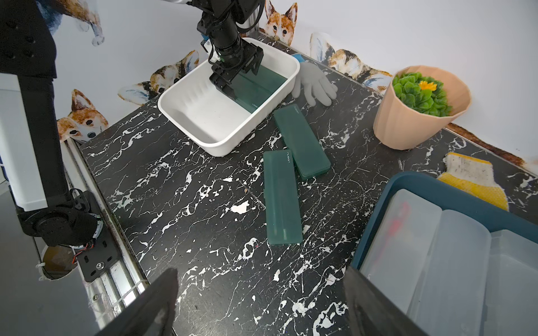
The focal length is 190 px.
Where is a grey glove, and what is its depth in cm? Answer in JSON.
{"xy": [311, 76], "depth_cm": 54.9}
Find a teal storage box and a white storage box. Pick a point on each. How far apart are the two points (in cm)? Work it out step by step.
Teal storage box: pixel (284, 229), depth ≈ 36.5 cm
White storage box: pixel (204, 113), depth ≈ 55.4 cm
Gap across the image ≈ 33.7 cm
Depth gap = 55.4 − 36.5 = 18.9 cm
Total distance = √(gap across the image² + depth gap²) = √(33.7² + 18.9²) = 38.6 cm
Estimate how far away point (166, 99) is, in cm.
50.7
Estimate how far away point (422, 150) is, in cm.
44.5
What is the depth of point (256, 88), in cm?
54.3
